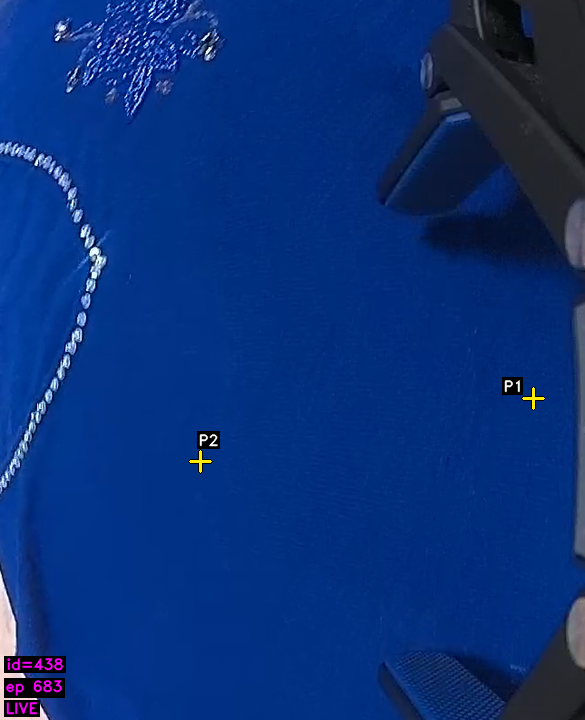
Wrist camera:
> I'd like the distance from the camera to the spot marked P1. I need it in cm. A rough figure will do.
15
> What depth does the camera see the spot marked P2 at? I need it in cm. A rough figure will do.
23
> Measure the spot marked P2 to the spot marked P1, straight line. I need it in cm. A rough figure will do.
12
